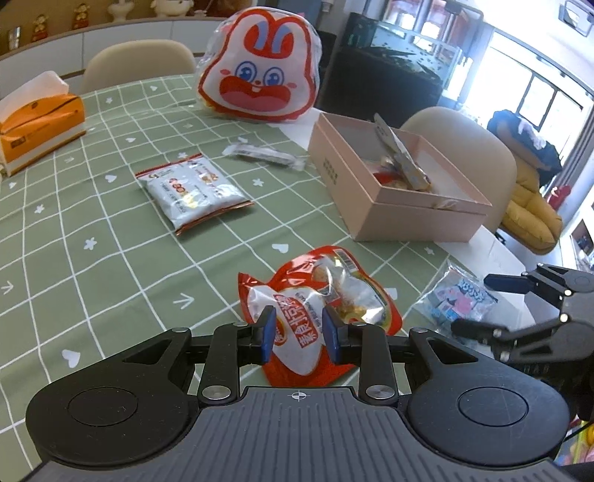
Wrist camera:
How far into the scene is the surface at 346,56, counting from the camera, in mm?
Around 1926 mm
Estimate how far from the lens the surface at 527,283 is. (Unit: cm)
Around 19.5 cm
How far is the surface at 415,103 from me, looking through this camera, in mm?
Around 1724 mm
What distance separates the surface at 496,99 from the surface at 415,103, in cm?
Around 279.0 cm
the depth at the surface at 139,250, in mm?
Around 211 mm
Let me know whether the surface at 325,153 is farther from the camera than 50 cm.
No
